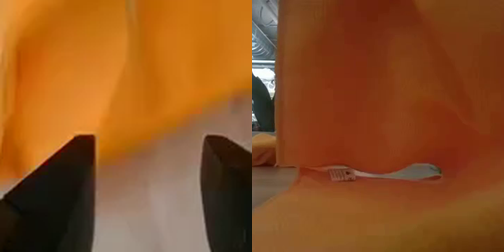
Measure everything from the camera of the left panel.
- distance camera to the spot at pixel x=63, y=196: 8 centimeters
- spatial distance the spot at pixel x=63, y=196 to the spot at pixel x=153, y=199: 16 centimeters
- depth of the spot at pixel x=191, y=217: 22 centimeters
